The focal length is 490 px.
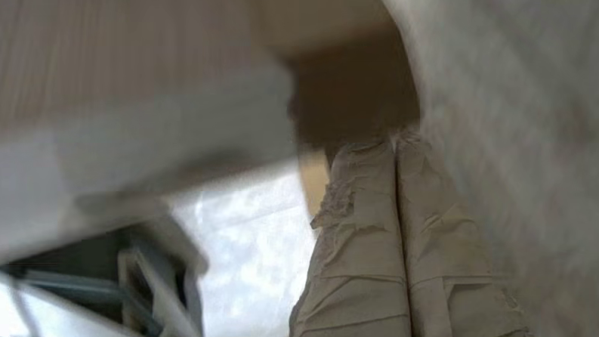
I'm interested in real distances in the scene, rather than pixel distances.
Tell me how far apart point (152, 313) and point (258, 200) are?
0.796 feet

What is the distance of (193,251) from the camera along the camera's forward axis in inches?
32.89

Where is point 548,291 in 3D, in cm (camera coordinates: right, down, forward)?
(13.5, 6.7, 25.0)

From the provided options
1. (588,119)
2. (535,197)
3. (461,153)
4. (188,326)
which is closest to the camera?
(588,119)

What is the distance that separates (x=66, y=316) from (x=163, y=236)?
271mm

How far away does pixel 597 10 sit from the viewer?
15.6 cm

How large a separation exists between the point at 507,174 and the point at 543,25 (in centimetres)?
9.8

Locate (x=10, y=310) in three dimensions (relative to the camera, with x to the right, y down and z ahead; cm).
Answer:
(-27.6, 13.7, 49.5)

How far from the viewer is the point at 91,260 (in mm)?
594

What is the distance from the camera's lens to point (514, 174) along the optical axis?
254 mm

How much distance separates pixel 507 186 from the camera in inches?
10.55

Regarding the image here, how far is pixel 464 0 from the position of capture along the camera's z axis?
26.5 cm

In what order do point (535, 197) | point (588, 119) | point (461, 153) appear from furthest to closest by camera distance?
point (461, 153), point (535, 197), point (588, 119)

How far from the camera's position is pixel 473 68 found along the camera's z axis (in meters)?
0.274

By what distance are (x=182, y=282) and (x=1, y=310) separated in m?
0.321

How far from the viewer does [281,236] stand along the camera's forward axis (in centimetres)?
85.2

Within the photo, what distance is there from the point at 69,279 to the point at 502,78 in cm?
47.4

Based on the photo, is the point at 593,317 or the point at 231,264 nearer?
the point at 593,317

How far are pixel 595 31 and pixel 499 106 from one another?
3.67 inches

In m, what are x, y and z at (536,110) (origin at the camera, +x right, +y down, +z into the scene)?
(0.108, -0.026, 0.211)

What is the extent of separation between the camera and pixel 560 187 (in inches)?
8.17

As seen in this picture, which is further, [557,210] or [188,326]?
[188,326]
